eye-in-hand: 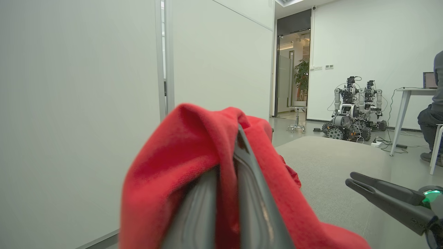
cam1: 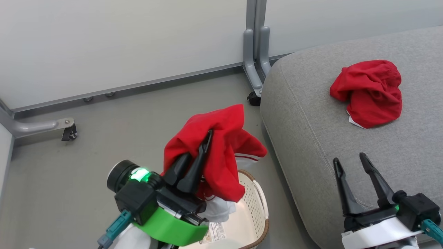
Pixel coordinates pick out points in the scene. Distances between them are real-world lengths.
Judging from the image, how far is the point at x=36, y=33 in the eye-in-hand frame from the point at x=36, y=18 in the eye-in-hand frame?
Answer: 4.5 centimeters
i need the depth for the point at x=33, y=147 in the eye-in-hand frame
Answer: 51.6 centimeters
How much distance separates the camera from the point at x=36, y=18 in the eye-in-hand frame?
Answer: 48.4 centimeters
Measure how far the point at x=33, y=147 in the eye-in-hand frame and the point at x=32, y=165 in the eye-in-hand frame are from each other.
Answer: 6.1 centimeters
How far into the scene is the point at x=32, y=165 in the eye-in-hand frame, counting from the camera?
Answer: 51.8 centimeters
